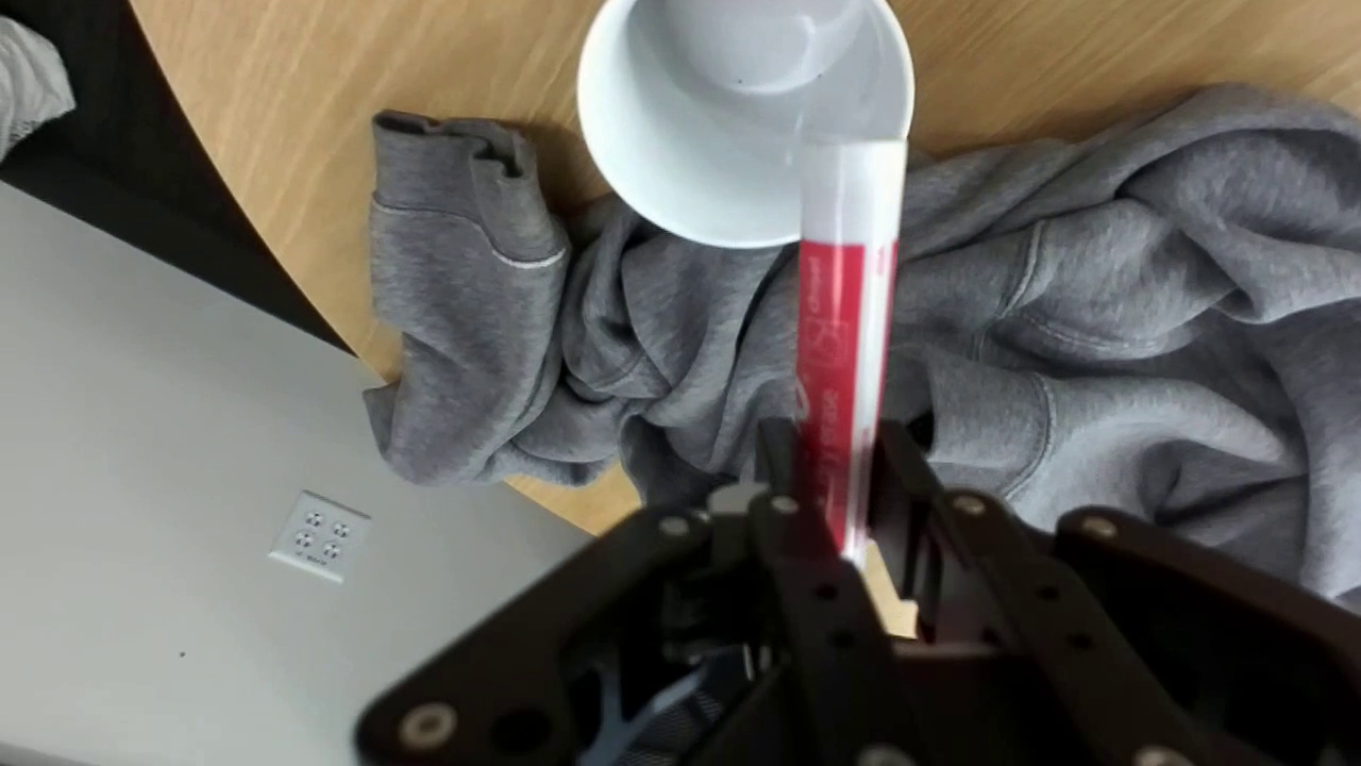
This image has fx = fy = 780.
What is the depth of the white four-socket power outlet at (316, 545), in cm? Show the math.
Actual span ~ 12.7 cm
Edge pixels: (305, 570), (337, 502)
Span in pixels = sqrt((337 - 305)**2 + (570 - 502)**2) = 75 px
Distance = focal length * actual span / span in pixels = 780 * 12.7 / 75 = 132.1 cm
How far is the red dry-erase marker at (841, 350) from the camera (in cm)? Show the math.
Actual span ~ 1.7 cm
Edge pixels: (796, 346), (886, 354)
Span in pixels = sqrt((886 - 796)**2 + (354 - 346)**2) = 90 px
Distance = focal length * actual span / span in pixels = 780 * 1.7 / 90 = 14.7 cm
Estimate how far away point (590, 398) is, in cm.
39.0
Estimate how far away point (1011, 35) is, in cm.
27.9
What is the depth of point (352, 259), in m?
0.407
